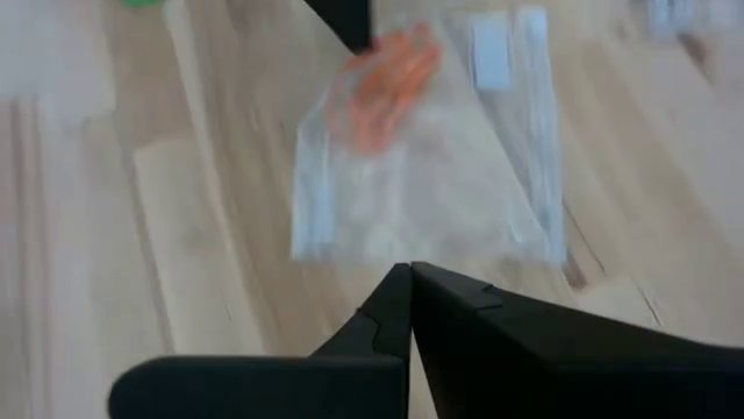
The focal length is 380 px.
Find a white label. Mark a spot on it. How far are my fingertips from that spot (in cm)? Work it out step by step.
Where the fingertips would meet: pixel (410, 276), depth ≈ 10.9 cm
White label: pixel (492, 62), depth ≈ 23.8 cm
Forward = object depth - fingertip depth = 23.8 - 10.9 = 12.9 cm
Right of the fingertips ≈ 6.4 cm
Down from the fingertips ≈ -11.3 cm
Distance = sqrt(forward^2 + right^2 + down^2) = sqrt(12.9^2 + 6.4^2 + (-11.3)^2) = 18.3 cm
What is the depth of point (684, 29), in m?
0.23
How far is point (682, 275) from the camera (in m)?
0.20
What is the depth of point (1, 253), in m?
0.23
